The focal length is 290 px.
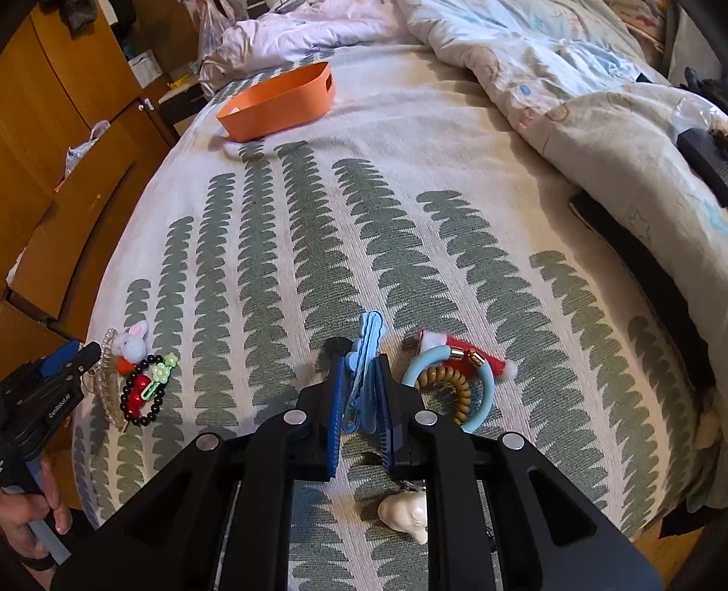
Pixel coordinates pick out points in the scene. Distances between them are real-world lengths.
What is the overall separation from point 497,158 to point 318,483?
35.9 centimetres

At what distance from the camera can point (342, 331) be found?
8.07 inches

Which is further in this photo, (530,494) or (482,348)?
(482,348)

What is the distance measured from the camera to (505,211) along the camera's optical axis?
24.1 cm

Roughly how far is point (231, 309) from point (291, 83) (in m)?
0.446

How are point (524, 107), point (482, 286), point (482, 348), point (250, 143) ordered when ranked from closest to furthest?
point (482, 348)
point (482, 286)
point (524, 107)
point (250, 143)

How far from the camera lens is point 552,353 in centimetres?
17.1

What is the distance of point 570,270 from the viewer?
0.204 m

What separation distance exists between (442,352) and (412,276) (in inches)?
2.99

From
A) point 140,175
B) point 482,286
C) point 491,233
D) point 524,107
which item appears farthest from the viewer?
point 140,175

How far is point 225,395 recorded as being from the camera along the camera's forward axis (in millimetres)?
210

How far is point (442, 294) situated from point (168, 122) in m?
1.787

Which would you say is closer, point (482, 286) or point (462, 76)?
point (482, 286)

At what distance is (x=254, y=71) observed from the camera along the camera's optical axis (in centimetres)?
63.4

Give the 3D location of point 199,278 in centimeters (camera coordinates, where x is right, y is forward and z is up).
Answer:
(-18.1, 28.0, 1.8)

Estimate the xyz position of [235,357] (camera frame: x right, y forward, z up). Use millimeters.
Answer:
(-110, 224, -53)

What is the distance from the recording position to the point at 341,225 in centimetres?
25.0

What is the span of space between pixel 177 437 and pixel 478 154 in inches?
16.94

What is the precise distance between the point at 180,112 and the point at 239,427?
1.682 meters

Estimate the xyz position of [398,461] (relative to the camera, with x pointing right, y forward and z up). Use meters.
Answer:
(0.009, 0.066, -0.044)

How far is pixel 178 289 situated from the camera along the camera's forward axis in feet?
0.910

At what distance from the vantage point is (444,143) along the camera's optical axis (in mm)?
306

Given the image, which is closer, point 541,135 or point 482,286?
point 482,286
